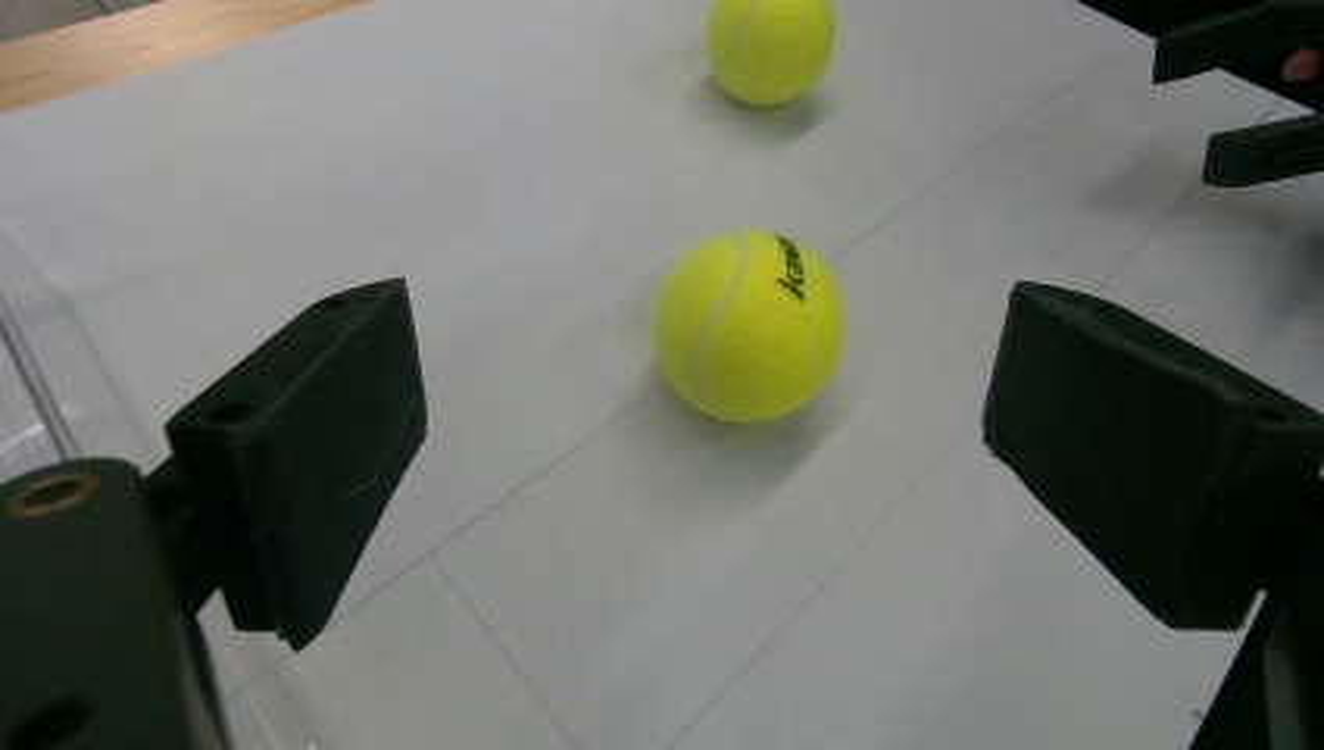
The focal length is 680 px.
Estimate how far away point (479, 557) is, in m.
0.216
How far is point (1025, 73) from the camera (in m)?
0.419
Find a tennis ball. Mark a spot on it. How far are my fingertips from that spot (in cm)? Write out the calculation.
Where the fingertips would meet: pixel (691, 345), depth ≈ 10.8 cm
Tennis ball: pixel (747, 307), depth ≈ 21.0 cm
Forward = object depth - fingertip depth = 21.0 - 10.8 = 10.2 cm
Right of the fingertips ≈ 2.2 cm
Down from the fingertips ≈ -1.6 cm
Distance = √(forward² + right² + down²) = √(10.2² + 2.2² + (-1.6)²) = 10.6 cm
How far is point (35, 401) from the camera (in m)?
0.229
